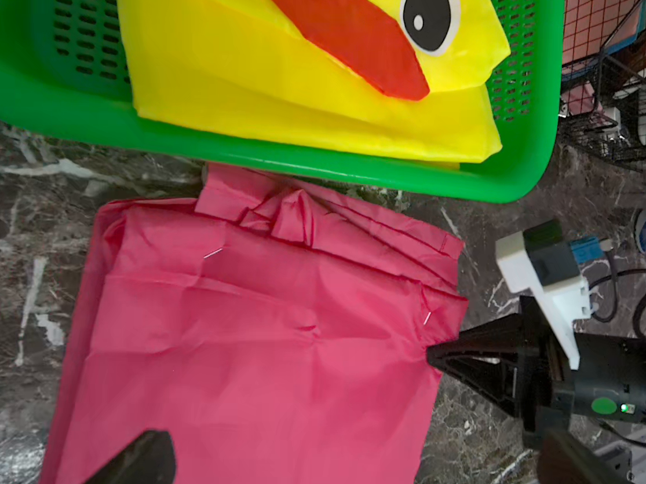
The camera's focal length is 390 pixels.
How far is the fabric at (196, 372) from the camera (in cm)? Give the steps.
Actual span ≈ 27.9 cm
Edges: (68, 343), (428, 425)
Span in pixels = √((428 - 68)² + (425 - 343)²) = 369 px
Distance = focal length · actual span / span in pixels = 390 · 27.9 / 369 = 29.5 cm
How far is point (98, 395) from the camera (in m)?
0.22
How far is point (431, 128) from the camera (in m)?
0.25
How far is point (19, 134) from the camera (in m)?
0.21
